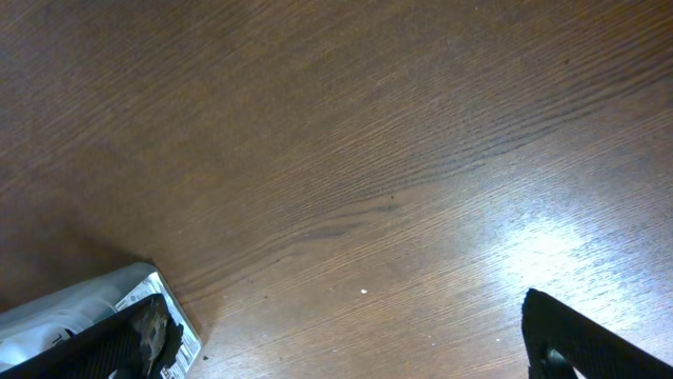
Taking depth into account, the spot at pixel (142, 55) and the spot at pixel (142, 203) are 12.6 cm apart.
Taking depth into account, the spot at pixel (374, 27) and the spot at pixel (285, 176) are 13.4 cm apart.
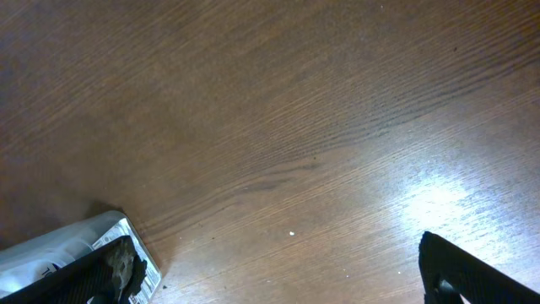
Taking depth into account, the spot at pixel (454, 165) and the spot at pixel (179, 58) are 29.4 cm apart.
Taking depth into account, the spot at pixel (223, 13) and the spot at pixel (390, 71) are 16.4 cm apart.
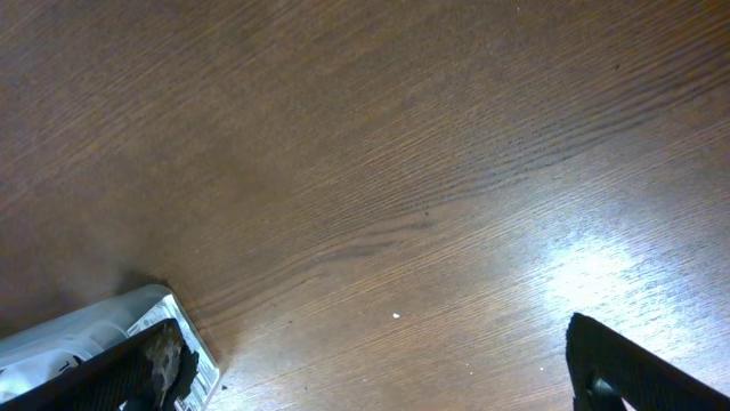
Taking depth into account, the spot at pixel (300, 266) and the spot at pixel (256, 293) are 4.9 cm apart.
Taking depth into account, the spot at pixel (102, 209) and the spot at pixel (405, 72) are 27.1 cm apart.
